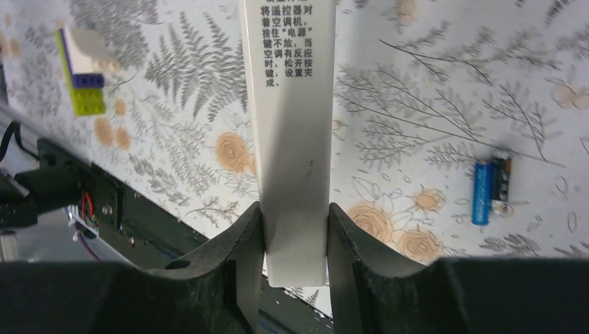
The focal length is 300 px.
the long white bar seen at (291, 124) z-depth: 10.4 centimetres.
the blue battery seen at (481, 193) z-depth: 19.5 centimetres.
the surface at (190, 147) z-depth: 32.3 centimetres.
